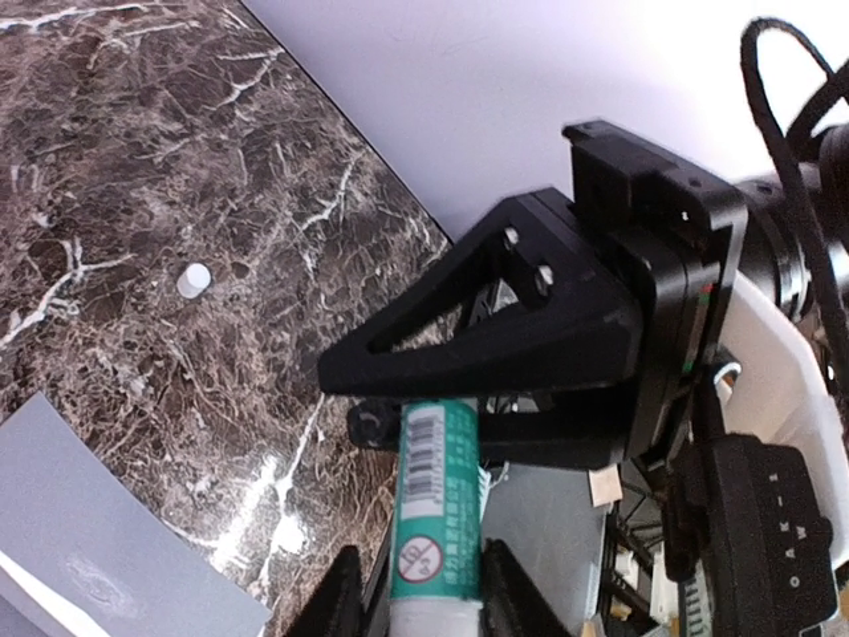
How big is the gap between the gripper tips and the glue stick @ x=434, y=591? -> Roughly 14 millimeters.
